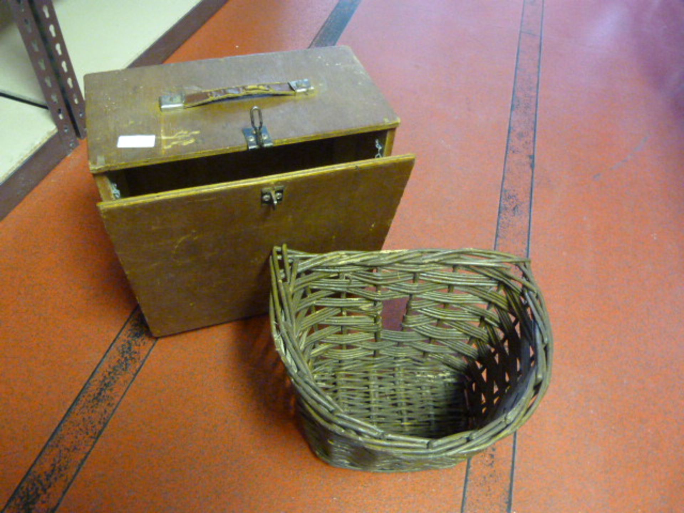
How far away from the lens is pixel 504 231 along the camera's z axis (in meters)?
1.62

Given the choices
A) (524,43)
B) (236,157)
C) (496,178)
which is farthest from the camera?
(524,43)

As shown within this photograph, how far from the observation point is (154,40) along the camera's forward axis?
1914mm

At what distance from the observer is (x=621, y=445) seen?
1.22 m

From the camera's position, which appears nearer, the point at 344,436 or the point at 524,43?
the point at 344,436

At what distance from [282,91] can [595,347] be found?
40.4 inches

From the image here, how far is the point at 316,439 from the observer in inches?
39.8

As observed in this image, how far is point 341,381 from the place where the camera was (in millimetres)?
1149

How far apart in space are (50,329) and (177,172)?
1.57 ft

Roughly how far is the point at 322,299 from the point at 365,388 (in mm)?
228

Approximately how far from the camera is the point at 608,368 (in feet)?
4.42

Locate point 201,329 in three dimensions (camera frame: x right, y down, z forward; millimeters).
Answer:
(-349, 180, 1302)

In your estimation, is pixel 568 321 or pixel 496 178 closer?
pixel 568 321

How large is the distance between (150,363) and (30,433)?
0.88 feet

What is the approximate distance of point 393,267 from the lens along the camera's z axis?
3.52ft

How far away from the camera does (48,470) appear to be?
3.44ft

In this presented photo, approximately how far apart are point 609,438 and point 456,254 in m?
0.61

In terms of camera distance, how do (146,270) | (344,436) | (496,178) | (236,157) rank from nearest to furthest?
(344,436), (146,270), (236,157), (496,178)

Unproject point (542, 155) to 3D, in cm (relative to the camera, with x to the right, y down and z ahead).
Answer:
(73, -37, 191)

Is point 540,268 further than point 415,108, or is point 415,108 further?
point 415,108

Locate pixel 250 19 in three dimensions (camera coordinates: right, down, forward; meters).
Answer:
(-0.40, -1.05, 2.31)

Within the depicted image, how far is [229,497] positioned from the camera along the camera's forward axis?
106 cm

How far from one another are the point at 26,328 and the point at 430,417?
956 mm
